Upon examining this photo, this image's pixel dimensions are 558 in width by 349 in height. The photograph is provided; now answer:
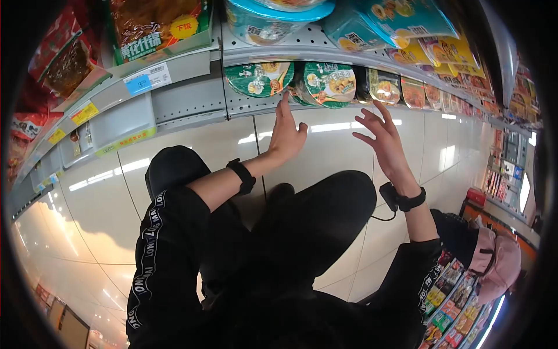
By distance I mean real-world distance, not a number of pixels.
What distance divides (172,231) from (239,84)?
274mm

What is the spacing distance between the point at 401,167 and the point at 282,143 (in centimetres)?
23.8

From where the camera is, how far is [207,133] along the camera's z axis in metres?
0.660

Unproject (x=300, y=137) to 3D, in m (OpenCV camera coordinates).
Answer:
(0.050, -0.077, 0.369)

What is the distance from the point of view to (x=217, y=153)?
29.33 inches

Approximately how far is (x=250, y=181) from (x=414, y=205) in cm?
33.8

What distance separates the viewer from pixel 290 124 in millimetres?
366

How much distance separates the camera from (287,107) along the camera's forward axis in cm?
37.9

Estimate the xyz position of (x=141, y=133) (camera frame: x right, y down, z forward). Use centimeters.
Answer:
(-36.9, -10.9, 37.1)

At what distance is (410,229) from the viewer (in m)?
0.296

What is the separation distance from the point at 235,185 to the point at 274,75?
0.221 metres

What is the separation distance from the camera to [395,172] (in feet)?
0.921

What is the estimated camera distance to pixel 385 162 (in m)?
0.302

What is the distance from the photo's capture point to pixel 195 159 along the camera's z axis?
0.325 m

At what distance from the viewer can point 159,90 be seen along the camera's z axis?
39.7 cm

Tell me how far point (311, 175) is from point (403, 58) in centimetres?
64.3

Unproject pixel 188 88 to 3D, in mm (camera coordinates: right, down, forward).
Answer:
(-259, -251, 433)
